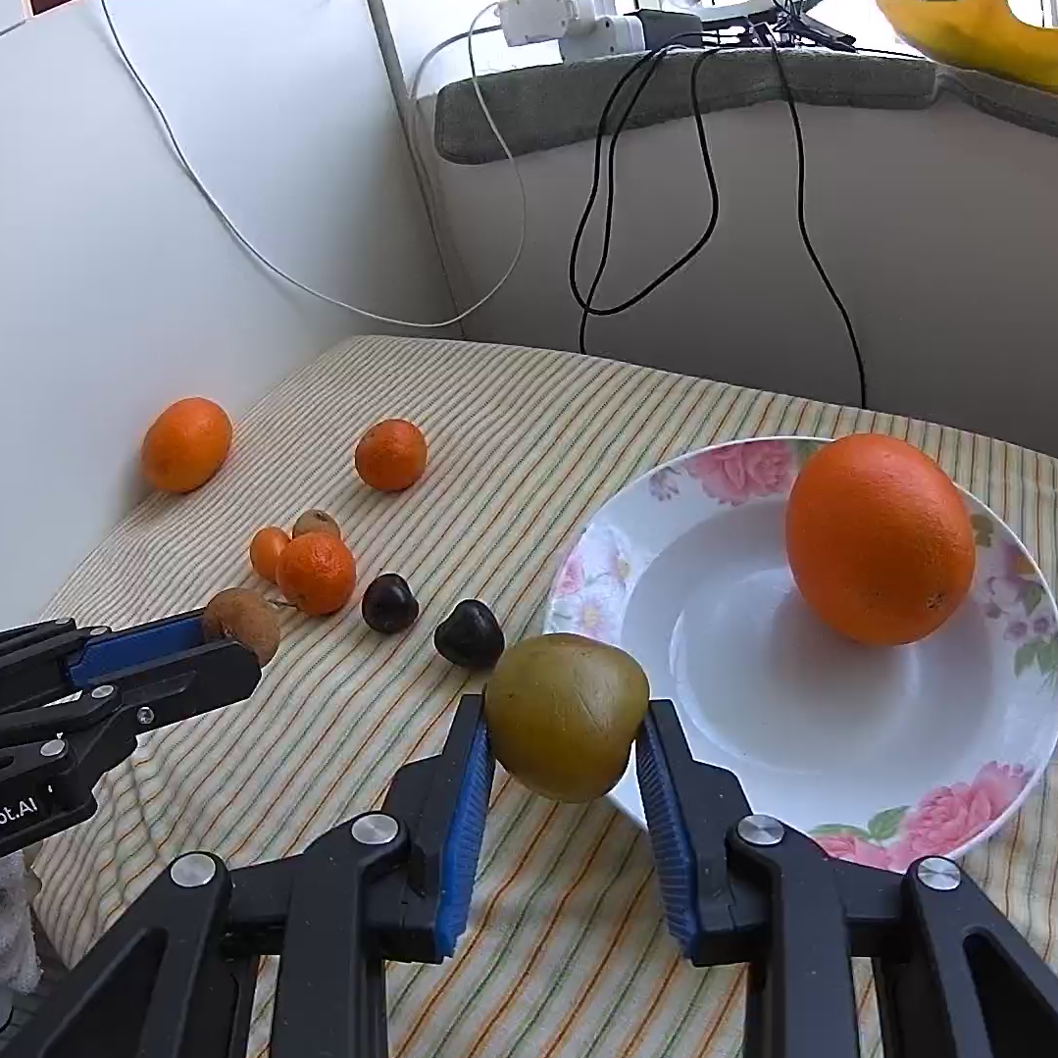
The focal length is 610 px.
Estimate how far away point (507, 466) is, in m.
0.304
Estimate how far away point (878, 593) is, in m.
0.160
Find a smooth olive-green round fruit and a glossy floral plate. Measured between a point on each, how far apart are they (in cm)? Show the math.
Smooth olive-green round fruit: pixel (566, 713), depth ≈ 10.3 cm
Glossy floral plate: pixel (1036, 729), depth ≈ 13.1 cm
Offset across the image ≈ 14.1 cm
Depth offset = 13.1 - 10.3 = 2.8 cm
Distance = √(offset across the image² + depth offset²) = √(14.1² + 2.8²) = 14.4 cm
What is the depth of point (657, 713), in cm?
10.8
